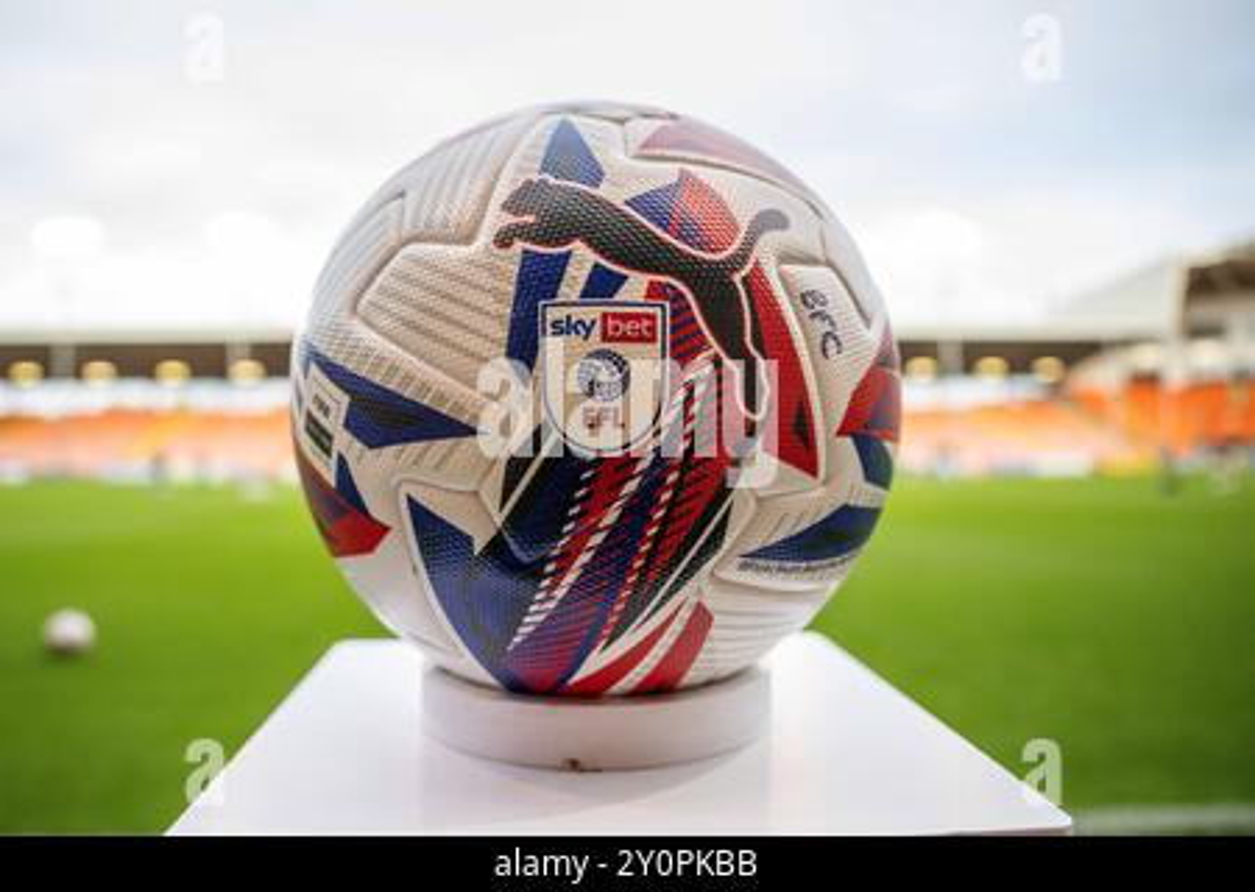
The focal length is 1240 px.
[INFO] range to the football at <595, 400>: 432 mm
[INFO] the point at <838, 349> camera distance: 470 mm
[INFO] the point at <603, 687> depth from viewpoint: 484 mm
